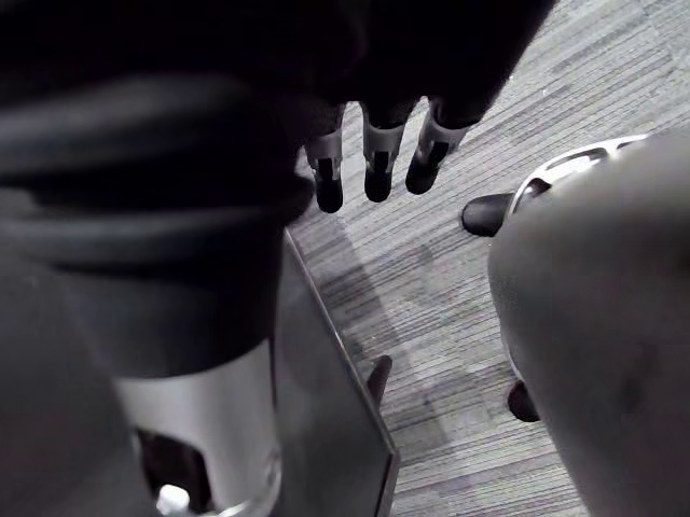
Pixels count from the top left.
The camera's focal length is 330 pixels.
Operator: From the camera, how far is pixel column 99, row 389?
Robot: 7 in
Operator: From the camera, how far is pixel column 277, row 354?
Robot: 13 in
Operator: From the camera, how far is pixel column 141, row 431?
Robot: 3 in
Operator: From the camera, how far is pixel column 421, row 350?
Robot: 26 in
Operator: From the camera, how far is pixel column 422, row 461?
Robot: 26 in
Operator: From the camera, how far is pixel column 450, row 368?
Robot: 25 in
